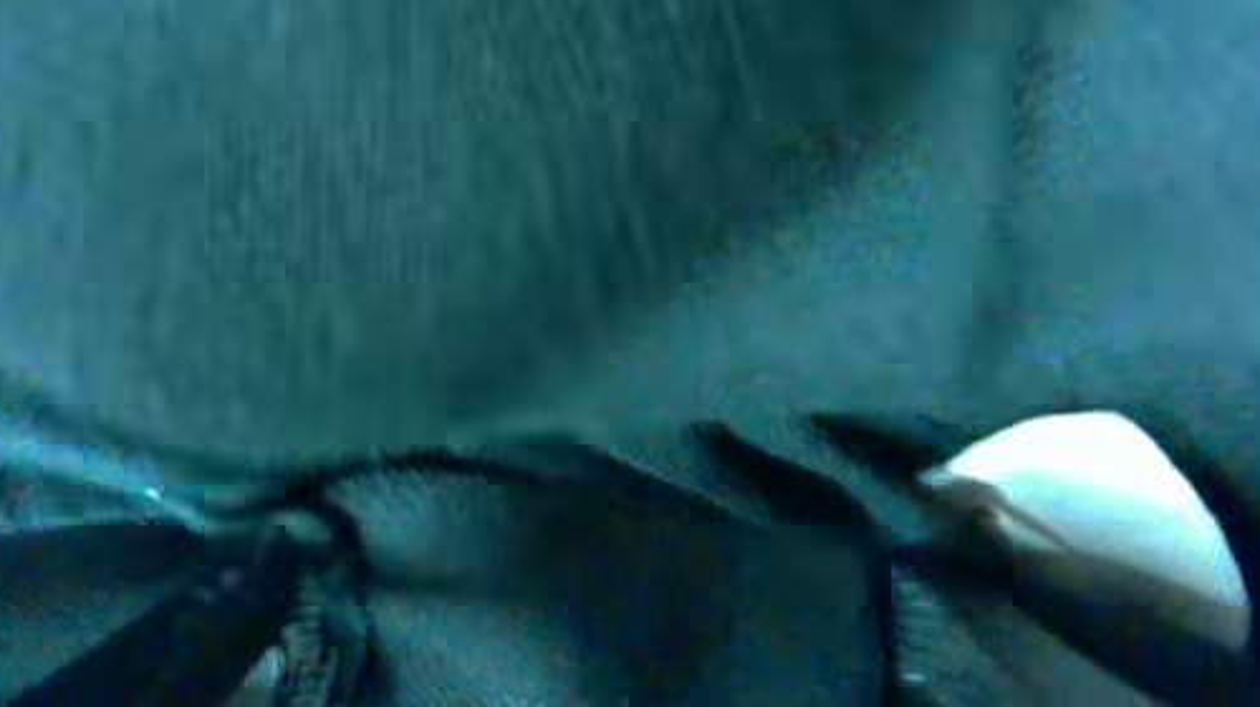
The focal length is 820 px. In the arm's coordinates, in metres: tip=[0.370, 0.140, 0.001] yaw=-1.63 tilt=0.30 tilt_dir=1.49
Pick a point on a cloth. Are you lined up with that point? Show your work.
Cloth: pixel (387, 127)
Going straight down, the gripper lands at: (598, 551)
Offset right in the picture ≈ -0.023 m
Offset up in the picture ≈ 0.048 m
Picture right, in the arm's axes = (cos(yaw), sin(yaw)) = (cos(-1.63), sin(-1.63)) = (-0.059, -0.998)
Picture up, in the arm's axes = (-sin(yaw), cos(yaw)) = (0.998, -0.059)
Move = offset right · picture right + offset up · picture up = -0.023 · (-0.059, -0.998) + 0.048 · (0.998, -0.059) = (0.049, 0.020) m
Target = tip + move = (0.370, 0.140) + (0.049, 0.020) = (0.419, 0.160) m
Distance to move = √(0.049² + 0.020²) = 0.053 m
Lined up (within 0.02 m)? 0.053 ≥ 0.02, so no
